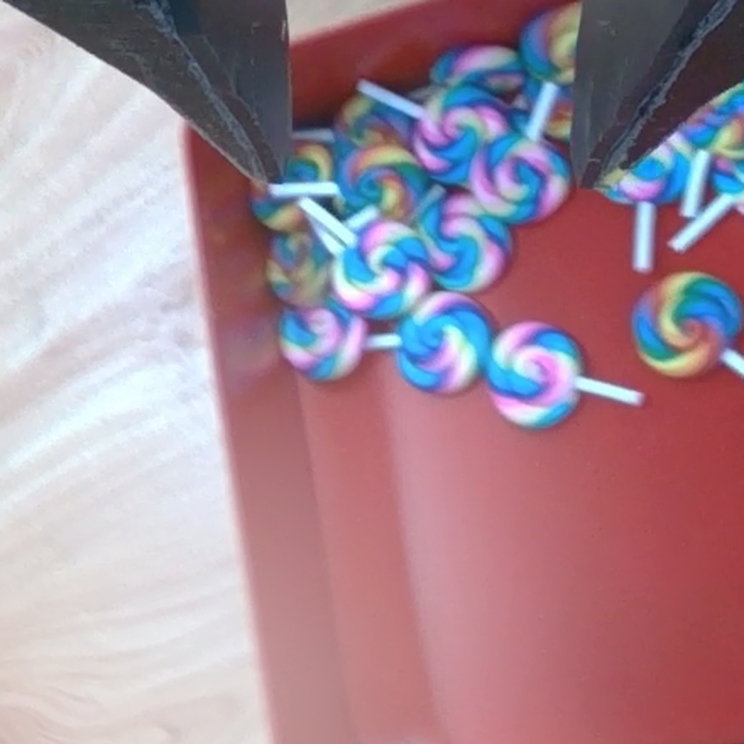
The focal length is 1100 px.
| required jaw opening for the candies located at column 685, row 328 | 0.03 m |
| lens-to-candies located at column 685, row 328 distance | 0.29 m |
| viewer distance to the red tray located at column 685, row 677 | 0.27 m |
